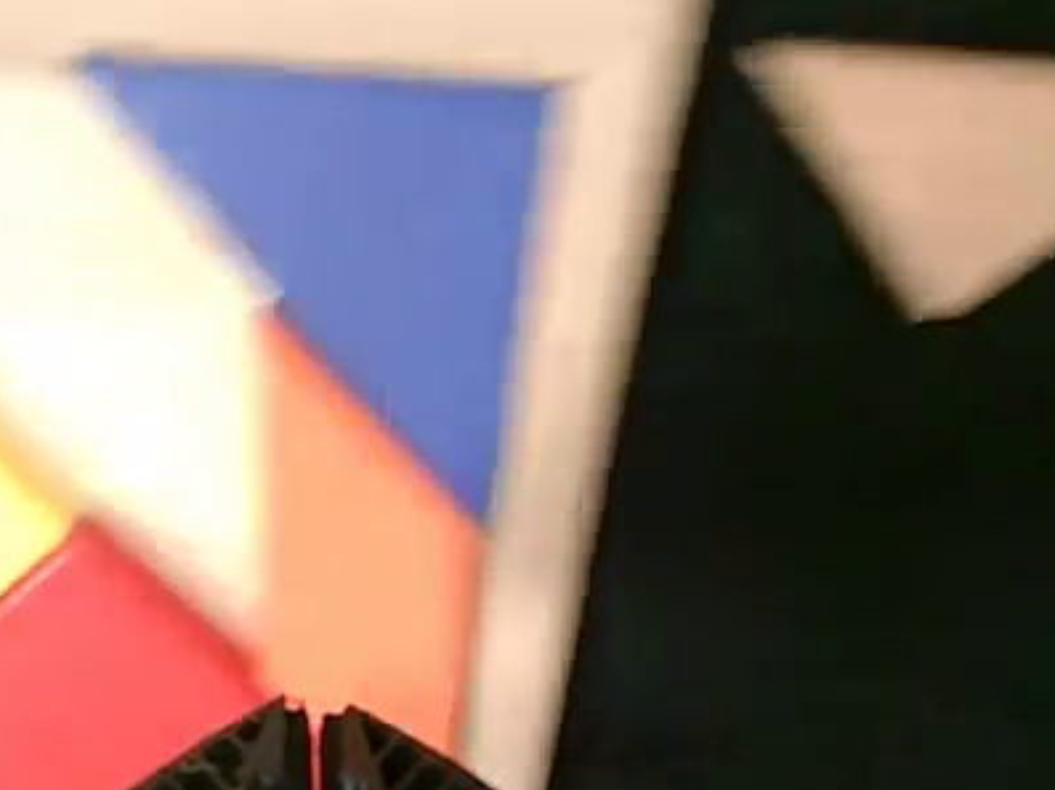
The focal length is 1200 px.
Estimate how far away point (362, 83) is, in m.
0.12
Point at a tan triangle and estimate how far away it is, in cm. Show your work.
Pixel: (971, 163)
Edges: (990, 297), (1003, 56)
Apparent size = sqrt((1003 - 990)^2 + (297 - 56)^2) = 241 px
Physical size ≈ 2.5 cm
Depth = focal length * physical size / apparent size = 1200 * 2.5 / 241 = 12.4 cm
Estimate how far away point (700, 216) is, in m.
0.13
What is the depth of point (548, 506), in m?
0.15
